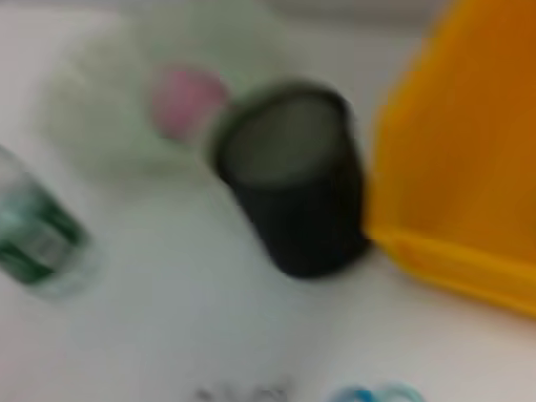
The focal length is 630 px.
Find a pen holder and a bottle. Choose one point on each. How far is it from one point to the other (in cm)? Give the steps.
Pen holder: at (291, 191), depth ≈ 33.6 cm
Bottle: at (14, 233), depth ≈ 40.2 cm
Difference across the image ≈ 17.6 cm
Depth difference = 40.2 - 33.6 = 6.6 cm
Total distance = √(difference across the image² + depth difference²) = √(17.6² + 6.6²) = 18.8 cm
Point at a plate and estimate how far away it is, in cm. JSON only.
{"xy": [109, 129], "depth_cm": 54.3}
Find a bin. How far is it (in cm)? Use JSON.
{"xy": [497, 159], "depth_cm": 41.5}
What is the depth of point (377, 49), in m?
0.542
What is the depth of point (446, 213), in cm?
39.9
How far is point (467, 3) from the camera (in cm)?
37.3
